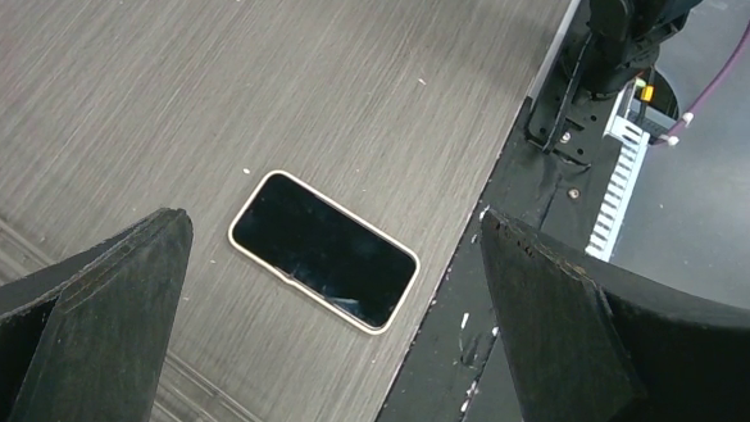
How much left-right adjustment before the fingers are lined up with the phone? 0.7 cm left, approximately.
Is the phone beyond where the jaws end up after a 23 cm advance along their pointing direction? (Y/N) N
